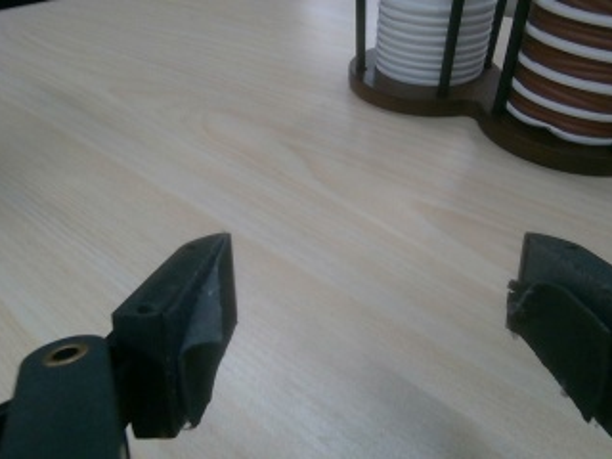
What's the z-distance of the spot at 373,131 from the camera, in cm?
In this image, the depth of the spot at 373,131 is roughly 24 centimetres.
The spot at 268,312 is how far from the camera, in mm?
The spot at 268,312 lies at roughly 151 millimetres from the camera.
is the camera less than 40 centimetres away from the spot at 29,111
Yes
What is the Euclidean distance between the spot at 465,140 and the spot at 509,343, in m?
The straight-line distance between the spot at 465,140 and the spot at 509,343 is 0.13 metres.
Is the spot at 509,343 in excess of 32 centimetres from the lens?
No
